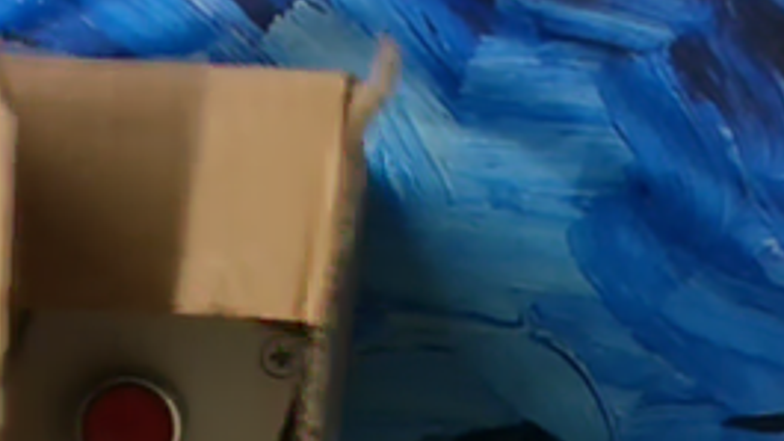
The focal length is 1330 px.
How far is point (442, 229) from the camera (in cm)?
42.8
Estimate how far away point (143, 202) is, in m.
0.305
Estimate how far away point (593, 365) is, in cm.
42.7
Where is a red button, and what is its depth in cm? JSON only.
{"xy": [134, 427], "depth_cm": 34.3}
